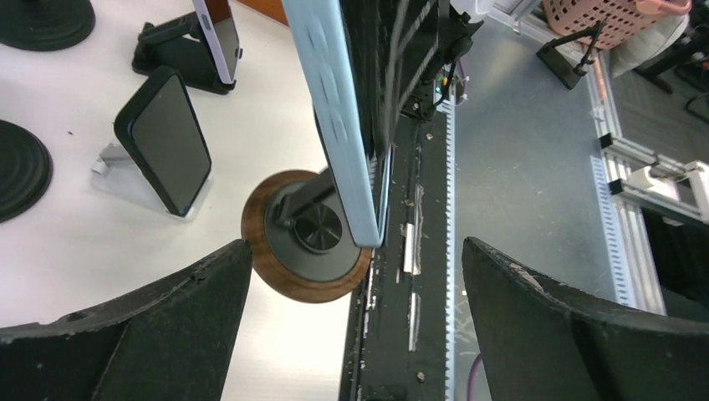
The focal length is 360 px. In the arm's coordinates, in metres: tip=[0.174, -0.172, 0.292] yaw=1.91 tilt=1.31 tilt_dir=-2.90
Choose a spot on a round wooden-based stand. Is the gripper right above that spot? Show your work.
Round wooden-based stand: pixel (311, 263)
Where the gripper would land: (311, 281)
Offset right in the picture: about -0.001 m
Offset up in the picture: about 0.011 m
Picture right, in the arm's axes = (cos(yaw), sin(yaw)) = (cos(1.91), sin(1.91)) = (-0.333, 0.943)
Picture up, in the arm's axes = (-sin(yaw), cos(yaw)) = (-0.943, -0.333)
Move = offset right * picture right + offset up * picture up = -0.001 * (-0.333, 0.943) + 0.011 * (-0.943, -0.333) = (-0.010, -0.005) m
New position = tip + move = (0.174, -0.172) + (-0.010, -0.005) = (0.164, -0.177) m
Length of the move = sqrt((-0.010)^2 + (-0.005)^2) = 0.011 m
Lined up (within 0.02 m)? 0.011 < 0.02, so yes
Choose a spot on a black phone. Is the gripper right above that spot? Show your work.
Black phone: pixel (155, 125)
Where the gripper would land: (311, 281)
Offset right in the picture: about -0.118 m
Offset up in the picture: about 0.129 m
Picture right, in the arm's axes = (cos(yaw), sin(yaw)) = (cos(1.91), sin(1.91)) = (-0.333, 0.943)
Picture up, in the arm's axes = (-sin(yaw), cos(yaw)) = (-0.943, -0.333)
Move = offset right * picture right + offset up * picture up = -0.118 * (-0.333, 0.943) + 0.129 * (-0.943, -0.333) = (-0.082, -0.154) m
New position = tip + move = (0.174, -0.172) + (-0.082, -0.154) = (0.092, -0.326) m
Length of the move = sqrt((-0.082)^2 + (-0.154)^2) = 0.174 m
Lined up (within 0.02 m)? 0.174 >= 0.02, so no
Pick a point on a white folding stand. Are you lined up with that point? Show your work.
White folding stand: pixel (119, 180)
Where the gripper would land: (311, 281)
Offset right in the picture: about -0.172 m
Offset up in the picture: about 0.134 m
Picture right, in the arm's axes = (cos(yaw), sin(yaw)) = (cos(1.91), sin(1.91)) = (-0.333, 0.943)
Picture up, in the arm's axes = (-sin(yaw), cos(yaw)) = (-0.943, -0.333)
Move = offset right * picture right + offset up * picture up = -0.172 * (-0.333, 0.943) + 0.134 * (-0.943, -0.333) = (-0.069, -0.207) m
New position = tip + move = (0.174, -0.172) + (-0.069, -0.207) = (0.105, -0.379) m
Length of the move = sqrt((-0.069)^2 + (-0.207)^2) = 0.218 m
Lined up (within 0.02 m)? 0.218 >= 0.02, so no
